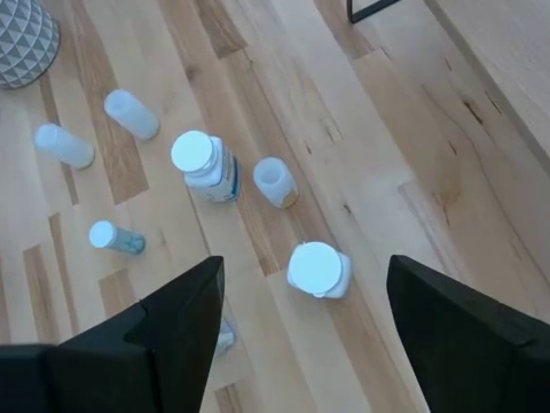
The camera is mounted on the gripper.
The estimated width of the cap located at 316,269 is 40 millimeters.
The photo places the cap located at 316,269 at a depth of 280 millimeters.
